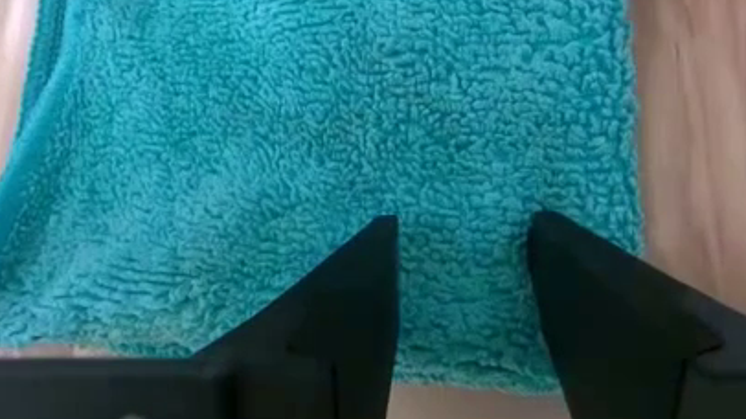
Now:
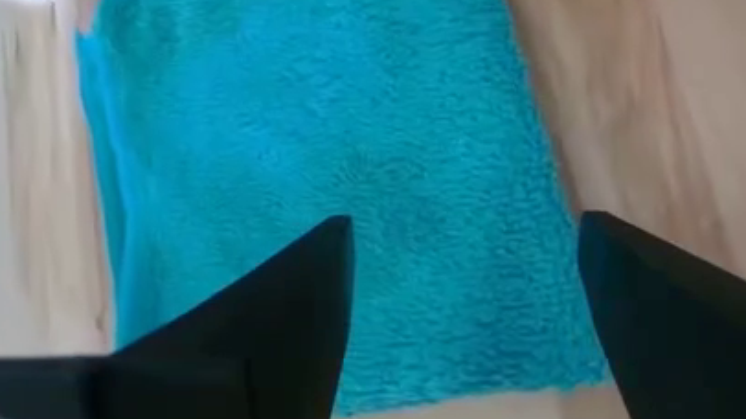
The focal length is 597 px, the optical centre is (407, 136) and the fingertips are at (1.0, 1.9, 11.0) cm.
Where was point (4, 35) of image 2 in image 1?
out of view
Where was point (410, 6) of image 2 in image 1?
out of view
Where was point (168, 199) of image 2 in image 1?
[119, 39]
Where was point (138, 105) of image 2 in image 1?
out of view
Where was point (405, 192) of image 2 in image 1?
[418, 97]
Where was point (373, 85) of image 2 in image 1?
out of view
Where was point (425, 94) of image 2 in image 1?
out of view
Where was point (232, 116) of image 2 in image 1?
out of view
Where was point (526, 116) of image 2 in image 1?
[615, 33]
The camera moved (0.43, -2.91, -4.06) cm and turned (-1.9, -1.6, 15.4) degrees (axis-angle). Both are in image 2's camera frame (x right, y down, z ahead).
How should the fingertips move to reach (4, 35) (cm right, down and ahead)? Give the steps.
In image 1: out of view, so can't triangulate
Depth ≈ 27.0 cm
Right of the camera ≈ -18.5 cm
Down from the camera ≈ -4.6 cm
From the fingertips = (right, down, depth) − fingertips = (-18.5, -4.6, 27.0) − (1.0, 1.9, 11.0) = (-19.5, -6.5, 16.0) cm
If I closed now, would that point be between the fingertips? no
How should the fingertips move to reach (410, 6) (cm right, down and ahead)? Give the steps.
In image 1: out of view, so can't triangulate
Depth ≈ 16.2 cm
Right of the camera = (x − centre x) × depth ÷ focal length = (410 − 407) × 16.2 ÷ 597 = 0.1 cm
Down from the camera = (y − centre y) × depth ÷ focal length = (6 − 136) × 16.2 ÷ 597 = -3.5 cm
From the fingertips = (right, down, depth) − fingertips = (0.1, -3.5, 16.2) − (1.0, 1.9, 11.0) = (-0.9, -5.4, 5.2) cm
If I closed now, would that point be between the fingertips? no
